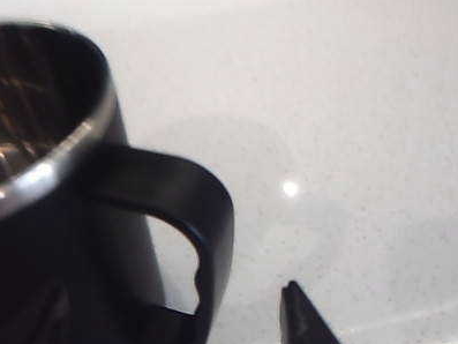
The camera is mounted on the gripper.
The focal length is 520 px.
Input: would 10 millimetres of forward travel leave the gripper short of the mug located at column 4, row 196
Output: Yes.
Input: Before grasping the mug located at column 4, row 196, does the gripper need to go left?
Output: Yes.
